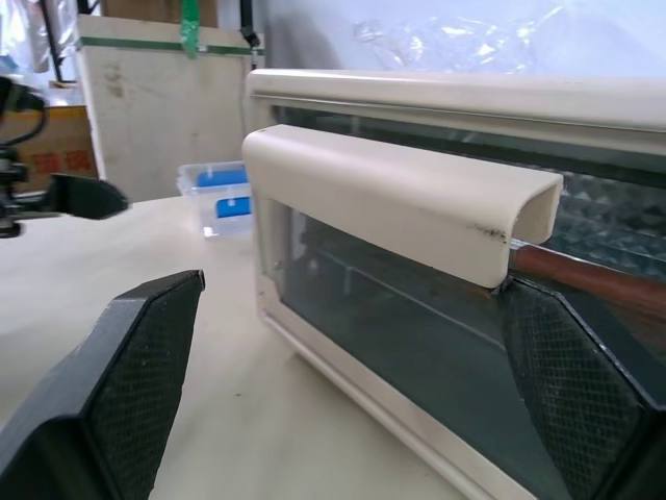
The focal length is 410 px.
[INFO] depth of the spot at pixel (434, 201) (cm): 10
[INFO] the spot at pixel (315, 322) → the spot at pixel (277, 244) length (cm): 6
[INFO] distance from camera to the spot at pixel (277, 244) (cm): 27
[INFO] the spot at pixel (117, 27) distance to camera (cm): 92
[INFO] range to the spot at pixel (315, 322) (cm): 27
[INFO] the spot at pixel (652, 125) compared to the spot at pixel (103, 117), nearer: spot at pixel (652, 125)
